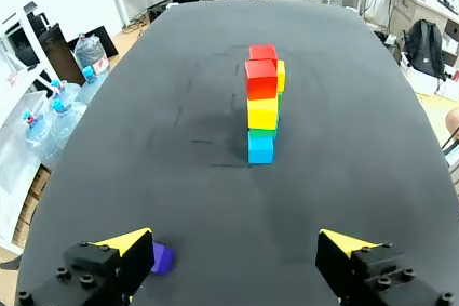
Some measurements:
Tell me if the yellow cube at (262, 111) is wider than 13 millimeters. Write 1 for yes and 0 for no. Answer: 1
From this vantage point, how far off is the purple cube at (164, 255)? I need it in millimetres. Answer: The purple cube at (164, 255) is at a depth of 207 millimeters.
